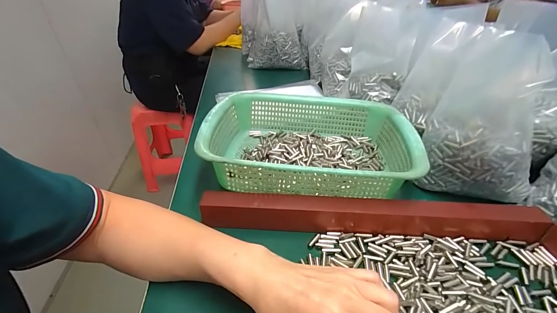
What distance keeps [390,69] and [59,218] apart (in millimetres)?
527

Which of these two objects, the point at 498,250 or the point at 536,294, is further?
the point at 498,250

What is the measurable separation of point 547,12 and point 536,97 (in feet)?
0.41

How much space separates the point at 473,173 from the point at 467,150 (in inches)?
1.21

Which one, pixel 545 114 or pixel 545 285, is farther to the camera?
pixel 545 114

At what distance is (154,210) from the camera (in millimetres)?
311

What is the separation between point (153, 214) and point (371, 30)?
0.54 m

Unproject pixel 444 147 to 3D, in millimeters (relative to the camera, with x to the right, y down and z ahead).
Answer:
(217, -11, 366)

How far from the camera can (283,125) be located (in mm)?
524

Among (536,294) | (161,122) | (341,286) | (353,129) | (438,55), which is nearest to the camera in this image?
(341,286)

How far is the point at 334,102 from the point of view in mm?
498

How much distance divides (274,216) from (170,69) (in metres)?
0.99

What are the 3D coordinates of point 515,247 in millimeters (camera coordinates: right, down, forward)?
(271, 105, 321)

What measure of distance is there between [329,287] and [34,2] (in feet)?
5.89

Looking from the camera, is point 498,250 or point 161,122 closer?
point 498,250

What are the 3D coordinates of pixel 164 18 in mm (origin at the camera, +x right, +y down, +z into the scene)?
(-413, -502, 1019)

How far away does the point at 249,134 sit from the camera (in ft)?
1.68

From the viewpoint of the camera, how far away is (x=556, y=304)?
0.27 m

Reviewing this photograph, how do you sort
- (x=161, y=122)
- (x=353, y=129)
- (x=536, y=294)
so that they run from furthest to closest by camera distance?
(x=161, y=122) → (x=353, y=129) → (x=536, y=294)

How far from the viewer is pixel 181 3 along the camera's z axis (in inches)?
39.56

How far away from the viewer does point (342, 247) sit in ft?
1.06

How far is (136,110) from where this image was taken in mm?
1346

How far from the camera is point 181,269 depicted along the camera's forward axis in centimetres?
26.4
